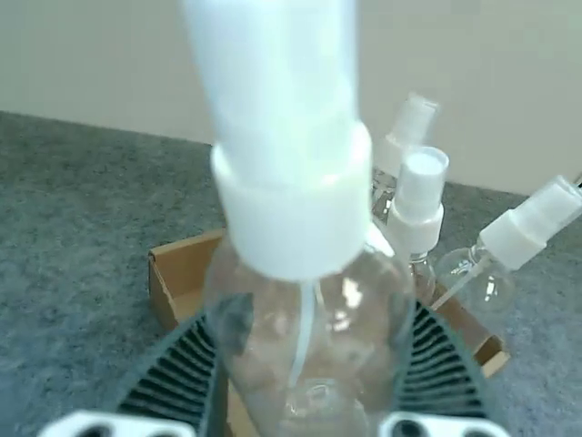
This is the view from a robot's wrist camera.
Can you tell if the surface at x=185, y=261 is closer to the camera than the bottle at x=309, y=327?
no

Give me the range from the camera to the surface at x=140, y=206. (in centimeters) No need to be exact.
approx. 32 centimeters

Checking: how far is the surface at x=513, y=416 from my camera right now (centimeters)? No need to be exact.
approx. 25 centimeters

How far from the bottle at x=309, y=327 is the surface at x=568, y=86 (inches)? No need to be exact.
approx. 16 inches

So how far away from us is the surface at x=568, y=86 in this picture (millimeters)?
approx. 384 millimeters

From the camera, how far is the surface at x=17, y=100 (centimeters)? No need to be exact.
approx. 37 centimeters

